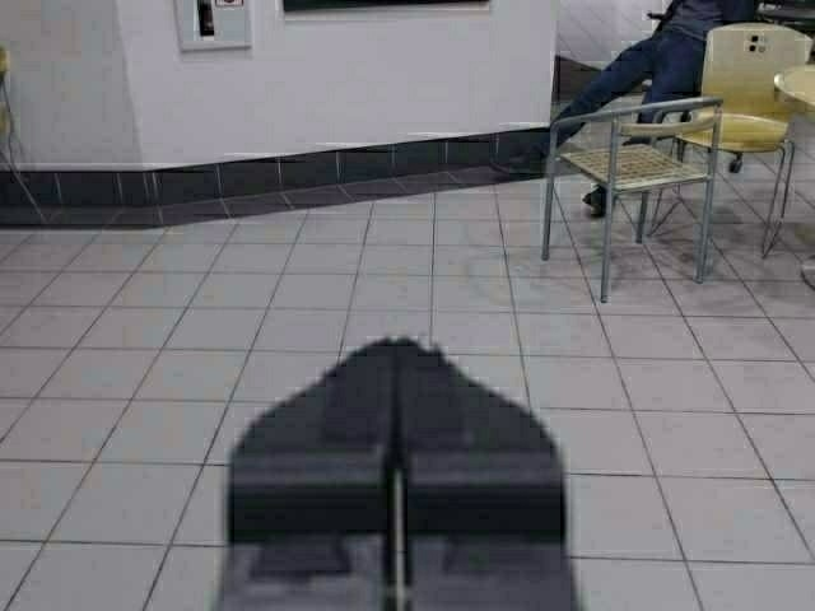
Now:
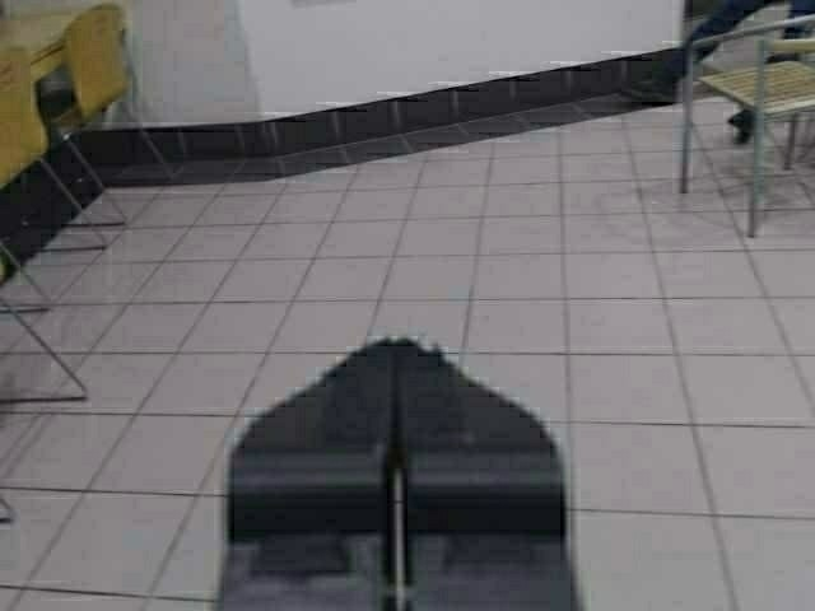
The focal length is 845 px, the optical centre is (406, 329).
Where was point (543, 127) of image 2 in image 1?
[419, 193]
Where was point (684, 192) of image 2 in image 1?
[545, 259]
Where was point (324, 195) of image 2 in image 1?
[201, 246]
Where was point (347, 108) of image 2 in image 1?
[232, 163]
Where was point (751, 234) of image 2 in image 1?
[603, 300]
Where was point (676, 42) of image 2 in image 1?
[546, 123]
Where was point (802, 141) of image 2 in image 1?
[652, 218]
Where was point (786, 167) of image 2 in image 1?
[637, 240]
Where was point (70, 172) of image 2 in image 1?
out of view
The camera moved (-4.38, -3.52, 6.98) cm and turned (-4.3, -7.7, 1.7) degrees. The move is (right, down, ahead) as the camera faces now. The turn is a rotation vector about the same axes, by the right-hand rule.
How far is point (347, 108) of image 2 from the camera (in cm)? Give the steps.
Match in image 1: (232, 163)
Lens distortion: small
Without the rotation = (232, 163) rotated by (4.3, 7.7, -1.7) degrees = (340, 103)
Disparity in x = 340 − 347 = -7 px, too small to triangulate
Depth ≈ 349.5 cm
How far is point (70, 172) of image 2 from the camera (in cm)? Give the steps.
Match in image 1: out of view, so can't triangulate
Depth ≈ 342.8 cm
